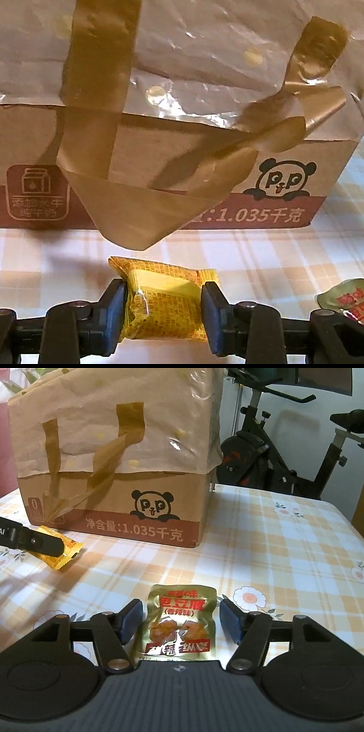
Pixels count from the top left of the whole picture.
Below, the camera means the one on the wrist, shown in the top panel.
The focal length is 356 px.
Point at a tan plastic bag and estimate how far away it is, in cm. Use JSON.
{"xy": [216, 16], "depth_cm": 14.5}
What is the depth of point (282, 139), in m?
0.20
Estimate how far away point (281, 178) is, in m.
0.23
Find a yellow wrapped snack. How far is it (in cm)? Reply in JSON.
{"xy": [162, 307], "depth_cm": 14.1}
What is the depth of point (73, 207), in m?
0.21
